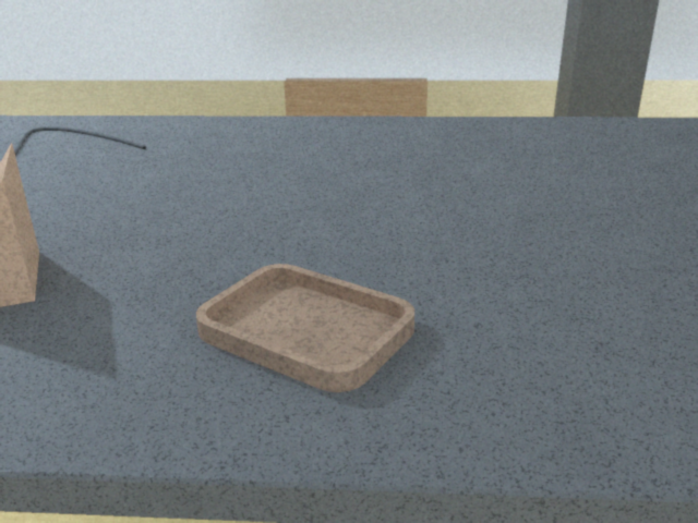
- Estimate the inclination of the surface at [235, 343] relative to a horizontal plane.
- About 89°
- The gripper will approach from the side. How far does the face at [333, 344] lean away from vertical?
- About 90°
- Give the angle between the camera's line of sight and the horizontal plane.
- About 28°
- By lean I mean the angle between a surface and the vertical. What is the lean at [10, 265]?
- About 0°
